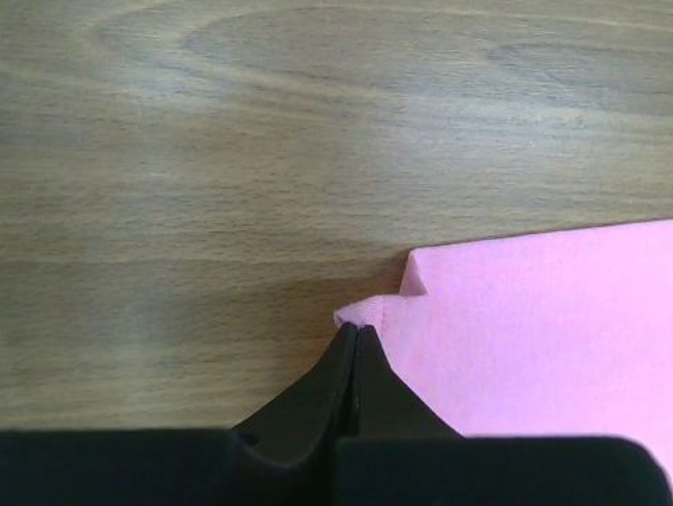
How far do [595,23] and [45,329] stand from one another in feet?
0.68

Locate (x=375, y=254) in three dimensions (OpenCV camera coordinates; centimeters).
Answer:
(1.3, 0.1, 18.5)

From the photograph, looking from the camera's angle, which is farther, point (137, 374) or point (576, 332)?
point (576, 332)

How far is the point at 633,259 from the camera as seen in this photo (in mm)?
202

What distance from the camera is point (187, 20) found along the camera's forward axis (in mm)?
162

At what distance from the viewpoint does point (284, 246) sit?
0.589ft

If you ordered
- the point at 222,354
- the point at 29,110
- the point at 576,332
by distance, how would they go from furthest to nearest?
the point at 576,332, the point at 222,354, the point at 29,110

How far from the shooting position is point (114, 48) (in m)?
0.16

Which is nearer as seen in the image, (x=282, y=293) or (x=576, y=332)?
(x=282, y=293)

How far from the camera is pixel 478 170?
18.5 centimetres

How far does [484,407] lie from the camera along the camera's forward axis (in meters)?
0.20

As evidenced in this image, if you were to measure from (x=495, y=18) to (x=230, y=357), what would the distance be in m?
0.14

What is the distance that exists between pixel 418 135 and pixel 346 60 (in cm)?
3.3

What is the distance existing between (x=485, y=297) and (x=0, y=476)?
0.18m

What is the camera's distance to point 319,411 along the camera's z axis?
86 mm

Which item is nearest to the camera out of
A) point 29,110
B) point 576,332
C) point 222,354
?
point 29,110

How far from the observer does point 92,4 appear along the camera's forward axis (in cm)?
15.7

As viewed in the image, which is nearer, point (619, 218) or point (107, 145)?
point (107, 145)

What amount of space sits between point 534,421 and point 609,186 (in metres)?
0.10

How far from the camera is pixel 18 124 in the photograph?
0.526ft

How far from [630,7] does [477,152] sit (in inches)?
2.93

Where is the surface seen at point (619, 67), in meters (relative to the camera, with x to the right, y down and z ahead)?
(0.100, -0.066, 0.187)

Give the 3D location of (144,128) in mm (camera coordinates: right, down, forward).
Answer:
(-56, -36, 166)
